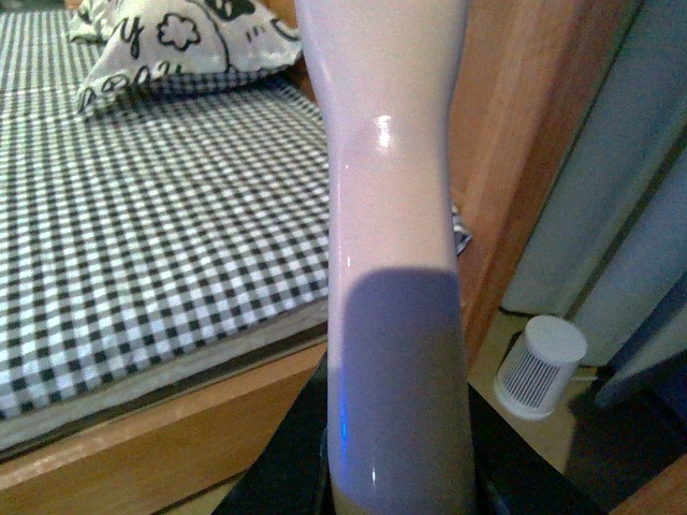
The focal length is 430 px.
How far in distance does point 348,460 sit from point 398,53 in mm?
77

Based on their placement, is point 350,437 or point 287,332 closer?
point 350,437

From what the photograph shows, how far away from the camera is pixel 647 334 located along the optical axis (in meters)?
0.873

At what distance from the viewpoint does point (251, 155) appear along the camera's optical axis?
0.653 meters

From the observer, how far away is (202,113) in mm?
763

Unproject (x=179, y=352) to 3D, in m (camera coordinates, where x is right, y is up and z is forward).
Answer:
(-0.162, -0.089, 0.419)

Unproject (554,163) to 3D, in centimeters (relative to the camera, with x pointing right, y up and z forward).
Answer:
(21.7, 10.2, 43.9)

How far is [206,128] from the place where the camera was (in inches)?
28.16

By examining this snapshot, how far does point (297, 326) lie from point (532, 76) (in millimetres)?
338

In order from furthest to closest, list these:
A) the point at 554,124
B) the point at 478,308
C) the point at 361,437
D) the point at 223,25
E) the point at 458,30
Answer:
the point at 223,25, the point at 478,308, the point at 554,124, the point at 458,30, the point at 361,437

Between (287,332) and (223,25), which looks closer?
(287,332)

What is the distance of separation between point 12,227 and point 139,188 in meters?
0.147

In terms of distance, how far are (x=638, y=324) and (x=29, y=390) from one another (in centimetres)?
100.9

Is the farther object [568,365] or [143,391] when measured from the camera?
[568,365]

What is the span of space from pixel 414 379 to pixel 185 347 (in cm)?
39.6

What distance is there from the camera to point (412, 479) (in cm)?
6.5

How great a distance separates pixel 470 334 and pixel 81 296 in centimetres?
47.8

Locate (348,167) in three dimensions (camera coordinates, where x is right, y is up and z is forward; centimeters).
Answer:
(0.1, 1.8, 8.4)

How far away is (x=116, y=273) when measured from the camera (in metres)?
0.445

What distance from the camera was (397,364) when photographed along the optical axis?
69 mm

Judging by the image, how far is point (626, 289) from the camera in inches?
32.84

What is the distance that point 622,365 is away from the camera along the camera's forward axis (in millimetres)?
942

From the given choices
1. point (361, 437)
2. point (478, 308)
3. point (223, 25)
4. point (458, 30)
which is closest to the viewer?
point (361, 437)
